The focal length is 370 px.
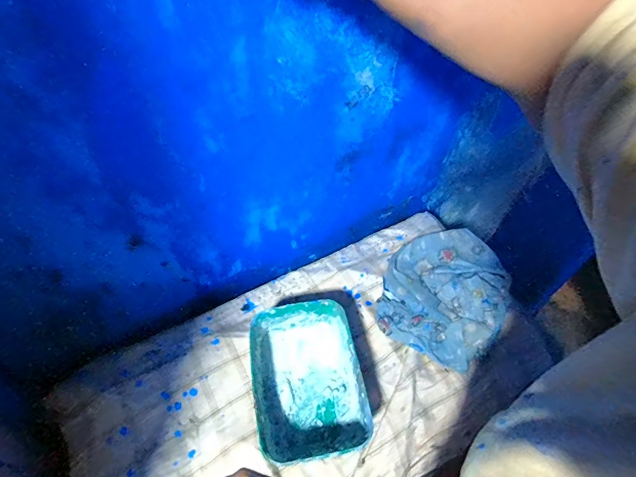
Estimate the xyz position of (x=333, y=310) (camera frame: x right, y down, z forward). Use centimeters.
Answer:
(2.3, 10.7, 55.5)

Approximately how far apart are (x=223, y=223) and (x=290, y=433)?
33.0 cm

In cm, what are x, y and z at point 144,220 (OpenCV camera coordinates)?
(-24.5, -2.6, 52.5)

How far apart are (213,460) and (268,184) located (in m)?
0.40

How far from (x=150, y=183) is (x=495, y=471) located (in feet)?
1.57

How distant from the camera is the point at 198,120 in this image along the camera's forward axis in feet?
1.50

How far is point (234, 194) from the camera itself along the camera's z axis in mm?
577

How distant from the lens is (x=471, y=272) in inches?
25.32

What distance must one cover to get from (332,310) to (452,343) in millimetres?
194

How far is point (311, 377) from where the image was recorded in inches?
22.14

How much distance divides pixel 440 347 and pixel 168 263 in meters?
0.45

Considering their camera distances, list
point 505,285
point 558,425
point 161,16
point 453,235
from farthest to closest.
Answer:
point 453,235 > point 505,285 > point 161,16 > point 558,425

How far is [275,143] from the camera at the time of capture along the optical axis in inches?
21.72

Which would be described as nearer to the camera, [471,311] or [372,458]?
[372,458]

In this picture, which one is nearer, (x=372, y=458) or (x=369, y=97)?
(x=372, y=458)

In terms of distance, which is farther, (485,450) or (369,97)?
(369,97)

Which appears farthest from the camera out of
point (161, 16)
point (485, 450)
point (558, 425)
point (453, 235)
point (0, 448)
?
point (453, 235)

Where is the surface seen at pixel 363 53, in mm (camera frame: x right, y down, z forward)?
(63, -256, 516)

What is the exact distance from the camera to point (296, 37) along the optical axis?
450 mm

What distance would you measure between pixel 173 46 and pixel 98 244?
28.4cm

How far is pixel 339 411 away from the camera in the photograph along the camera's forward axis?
1.755 ft

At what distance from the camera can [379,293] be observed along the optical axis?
64.0 cm

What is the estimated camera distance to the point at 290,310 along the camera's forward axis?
0.55 metres
